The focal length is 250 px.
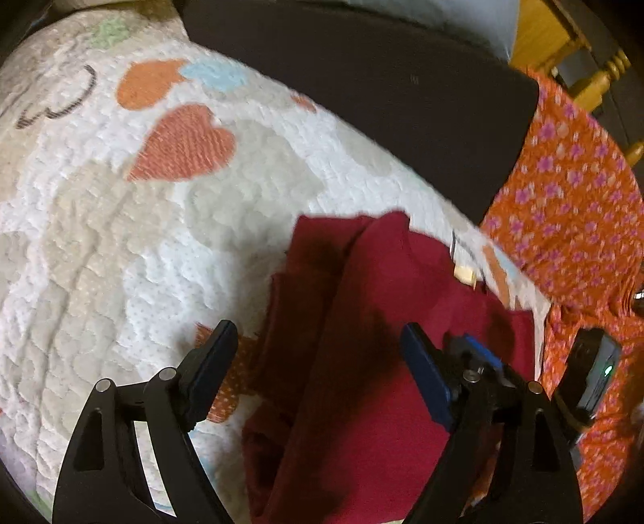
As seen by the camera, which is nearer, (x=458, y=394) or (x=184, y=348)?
(x=458, y=394)

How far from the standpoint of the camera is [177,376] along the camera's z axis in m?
0.071

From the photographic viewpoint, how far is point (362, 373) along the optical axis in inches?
4.91

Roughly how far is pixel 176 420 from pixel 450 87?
38.7cm

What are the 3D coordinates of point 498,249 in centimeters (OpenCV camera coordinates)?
(34.6, -2.9, 38.6)

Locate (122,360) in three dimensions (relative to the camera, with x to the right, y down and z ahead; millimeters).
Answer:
(-120, 59, 108)

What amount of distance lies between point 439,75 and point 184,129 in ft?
0.993

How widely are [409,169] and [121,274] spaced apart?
1.181 feet

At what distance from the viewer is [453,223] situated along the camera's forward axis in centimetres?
30.8

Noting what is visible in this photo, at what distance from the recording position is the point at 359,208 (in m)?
0.227

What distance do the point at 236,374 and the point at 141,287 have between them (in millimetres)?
83

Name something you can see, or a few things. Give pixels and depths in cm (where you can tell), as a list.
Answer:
- dark red garment (362, 363): 12.8 cm
- dark cushion (382, 101): 27.4 cm
- orange flowered cloth (576, 226)

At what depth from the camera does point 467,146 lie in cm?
28.1

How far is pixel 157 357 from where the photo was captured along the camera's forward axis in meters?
0.120

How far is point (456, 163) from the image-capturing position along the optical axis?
307 mm

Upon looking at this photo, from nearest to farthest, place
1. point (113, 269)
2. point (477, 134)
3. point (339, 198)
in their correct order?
point (113, 269) → point (339, 198) → point (477, 134)

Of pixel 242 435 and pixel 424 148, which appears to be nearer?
pixel 242 435

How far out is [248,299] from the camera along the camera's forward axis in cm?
16.1
